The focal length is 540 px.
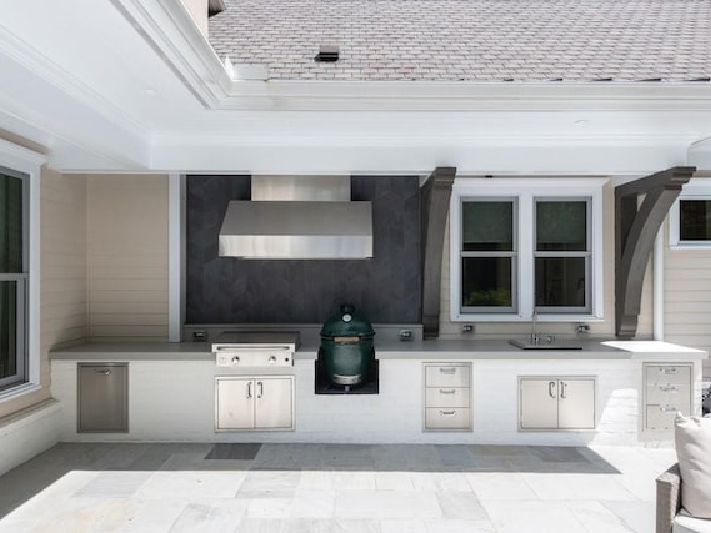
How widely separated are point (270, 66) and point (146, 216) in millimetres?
2561

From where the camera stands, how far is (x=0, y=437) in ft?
14.1

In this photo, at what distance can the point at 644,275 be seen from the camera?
5537mm

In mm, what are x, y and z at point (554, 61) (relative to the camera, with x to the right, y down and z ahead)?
(1525, -1572, 4141)

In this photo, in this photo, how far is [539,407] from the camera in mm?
5029

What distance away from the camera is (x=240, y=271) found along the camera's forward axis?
588 cm

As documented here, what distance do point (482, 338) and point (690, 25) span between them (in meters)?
3.86

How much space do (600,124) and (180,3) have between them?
10.8 feet

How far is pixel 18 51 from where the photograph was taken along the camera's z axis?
280 centimetres

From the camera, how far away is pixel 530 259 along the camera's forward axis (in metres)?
5.88

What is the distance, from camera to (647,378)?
499 cm

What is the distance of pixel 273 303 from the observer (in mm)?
5881

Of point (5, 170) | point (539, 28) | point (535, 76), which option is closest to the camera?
point (535, 76)

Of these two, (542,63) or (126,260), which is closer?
(542,63)

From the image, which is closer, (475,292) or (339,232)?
(339,232)

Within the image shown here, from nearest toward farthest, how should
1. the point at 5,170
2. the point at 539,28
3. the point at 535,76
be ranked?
the point at 535,76 → the point at 5,170 → the point at 539,28

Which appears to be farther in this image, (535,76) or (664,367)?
(664,367)

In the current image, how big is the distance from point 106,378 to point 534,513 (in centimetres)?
386

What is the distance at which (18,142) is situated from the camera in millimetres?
4602

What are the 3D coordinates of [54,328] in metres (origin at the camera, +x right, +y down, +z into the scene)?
(-2.86, 0.59, 5.20)

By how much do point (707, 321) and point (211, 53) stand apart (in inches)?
219

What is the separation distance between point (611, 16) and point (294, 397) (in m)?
5.26

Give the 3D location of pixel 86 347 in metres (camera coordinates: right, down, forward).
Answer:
(-2.63, 0.79, 5.35)
